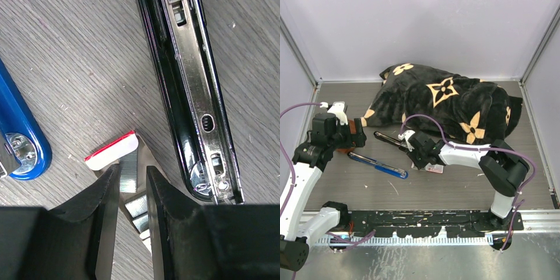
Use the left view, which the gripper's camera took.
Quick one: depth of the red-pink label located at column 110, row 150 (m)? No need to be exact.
0.14 m
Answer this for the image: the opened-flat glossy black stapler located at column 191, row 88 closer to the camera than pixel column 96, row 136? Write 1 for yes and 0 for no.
1
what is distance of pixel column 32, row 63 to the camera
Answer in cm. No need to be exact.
14 cm
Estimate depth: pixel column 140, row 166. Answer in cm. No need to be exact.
16 cm
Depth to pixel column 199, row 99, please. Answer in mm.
118 mm
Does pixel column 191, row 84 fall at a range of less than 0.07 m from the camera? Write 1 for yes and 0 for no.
0
